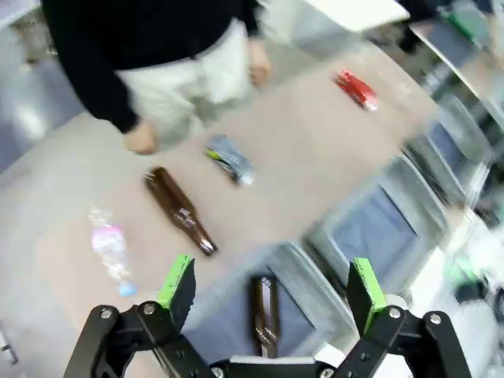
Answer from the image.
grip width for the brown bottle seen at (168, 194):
4.9 cm
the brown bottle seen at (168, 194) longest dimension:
19.6 cm
